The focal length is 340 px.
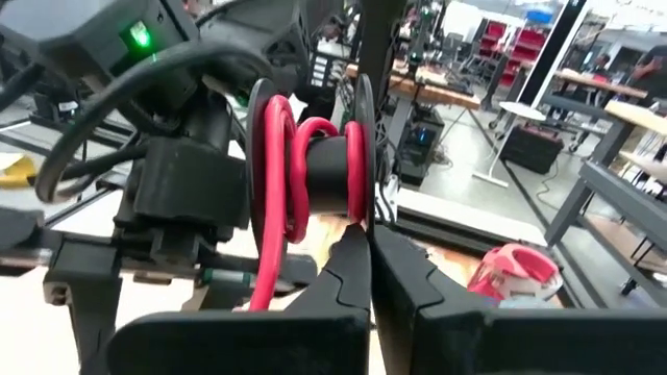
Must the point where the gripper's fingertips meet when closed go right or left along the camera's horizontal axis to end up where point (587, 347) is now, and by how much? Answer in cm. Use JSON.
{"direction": "right", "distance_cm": 1.6}

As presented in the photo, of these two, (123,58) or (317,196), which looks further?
(123,58)

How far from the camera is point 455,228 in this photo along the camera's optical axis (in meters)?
0.625

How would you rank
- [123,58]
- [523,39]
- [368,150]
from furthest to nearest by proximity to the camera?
[523,39] → [123,58] → [368,150]

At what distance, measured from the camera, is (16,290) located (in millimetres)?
347

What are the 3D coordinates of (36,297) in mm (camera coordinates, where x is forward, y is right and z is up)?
(345, -304, -117)

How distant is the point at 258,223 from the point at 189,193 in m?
0.072

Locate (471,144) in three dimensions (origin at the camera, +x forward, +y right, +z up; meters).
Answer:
(4.065, 1.686, 0.483)

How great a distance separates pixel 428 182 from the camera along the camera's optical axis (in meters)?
2.810

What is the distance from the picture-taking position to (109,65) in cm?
15.7

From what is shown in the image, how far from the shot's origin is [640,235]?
1636 mm

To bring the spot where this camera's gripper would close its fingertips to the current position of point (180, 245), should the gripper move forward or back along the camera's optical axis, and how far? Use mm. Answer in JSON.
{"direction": "forward", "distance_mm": 63}

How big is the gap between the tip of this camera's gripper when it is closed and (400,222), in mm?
509

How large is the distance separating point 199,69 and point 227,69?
0.052ft

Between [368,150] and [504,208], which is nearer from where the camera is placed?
[368,150]

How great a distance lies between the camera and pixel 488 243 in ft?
2.011

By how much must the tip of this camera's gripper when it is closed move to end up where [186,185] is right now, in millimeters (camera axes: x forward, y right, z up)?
(44, -77, 18)

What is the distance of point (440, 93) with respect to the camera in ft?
6.311

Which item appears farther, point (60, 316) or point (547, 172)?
point (547, 172)

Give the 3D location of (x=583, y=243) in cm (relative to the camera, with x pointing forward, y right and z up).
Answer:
(245.5, 184.4, -43.4)

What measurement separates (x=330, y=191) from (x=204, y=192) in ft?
0.258

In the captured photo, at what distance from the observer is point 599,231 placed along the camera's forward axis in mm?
1607

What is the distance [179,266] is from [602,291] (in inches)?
99.54

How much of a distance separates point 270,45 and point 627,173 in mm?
2054

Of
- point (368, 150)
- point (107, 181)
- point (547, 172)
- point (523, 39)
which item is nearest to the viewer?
point (368, 150)

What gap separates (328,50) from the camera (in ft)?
6.839

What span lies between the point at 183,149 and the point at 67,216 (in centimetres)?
42.9
